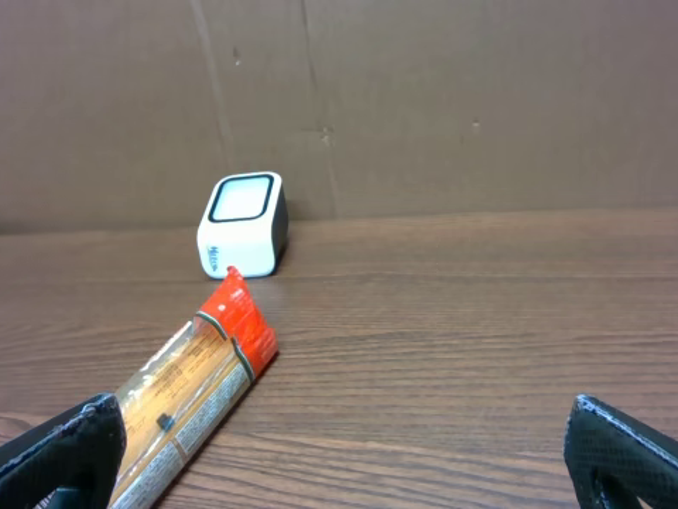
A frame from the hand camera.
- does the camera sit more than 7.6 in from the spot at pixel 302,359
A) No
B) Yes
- B) Yes
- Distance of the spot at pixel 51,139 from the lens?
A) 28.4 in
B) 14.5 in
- A) 28.4 in
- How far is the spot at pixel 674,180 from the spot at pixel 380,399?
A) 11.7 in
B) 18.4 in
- B) 18.4 in
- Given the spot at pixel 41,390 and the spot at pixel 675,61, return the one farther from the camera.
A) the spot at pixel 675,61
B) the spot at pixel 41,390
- A) the spot at pixel 675,61
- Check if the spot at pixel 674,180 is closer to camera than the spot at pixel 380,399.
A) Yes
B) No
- B) No
